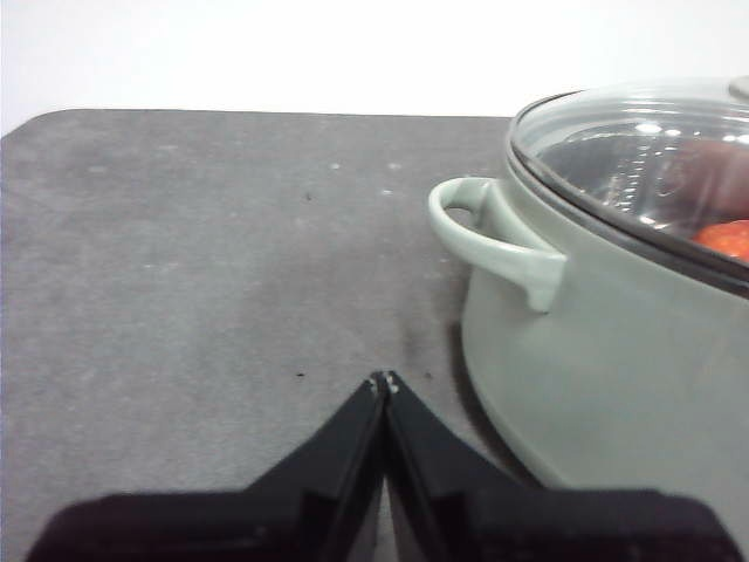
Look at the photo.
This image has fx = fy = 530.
Would the gripper still be short of the pumpkin located at (726, 238) after advancing 0.2 metres in the direction it points? Answer yes or no. Answer: no
My fingers vs the pumpkin located at (726, 238): how far apart, left to right? Measure in meters. Answer in a sentence. Answer: Measured sideways from the fingers, the position of the pumpkin located at (726, 238) is 0.156 metres to the right.
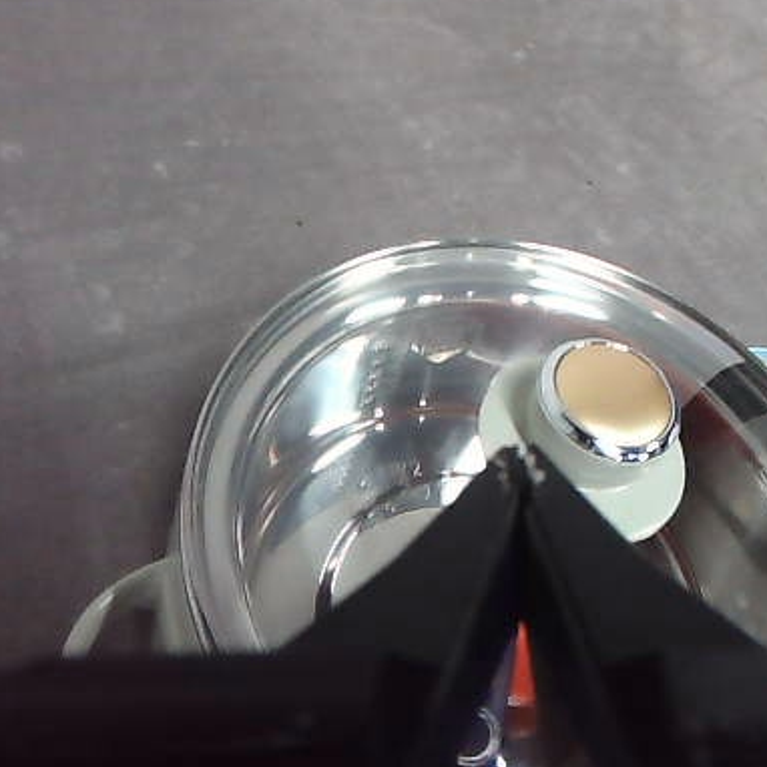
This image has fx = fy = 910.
Would the gripper still be short of the sage-green knob after advancing 0.05 metres in the direction it points? Answer yes or no. Answer: yes
My fingers vs the sage-green knob: how far apart, left to right? Measure in meters. Answer in a sentence. Answer: Measured sideways from the fingers, the position of the sage-green knob is 0.027 metres to the right.
